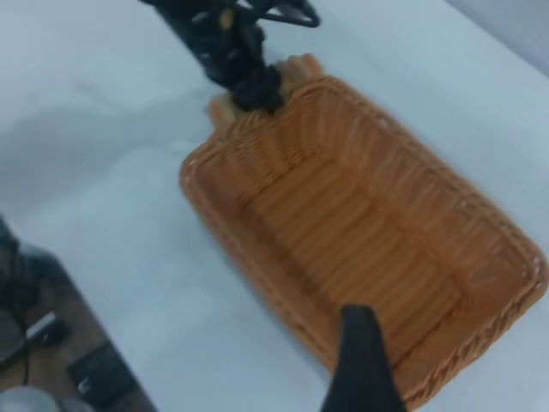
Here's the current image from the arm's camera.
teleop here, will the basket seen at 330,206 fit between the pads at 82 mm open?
no

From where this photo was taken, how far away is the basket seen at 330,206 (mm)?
Its depth is about 547 mm.

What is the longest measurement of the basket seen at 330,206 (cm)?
It's 29.3 cm long.

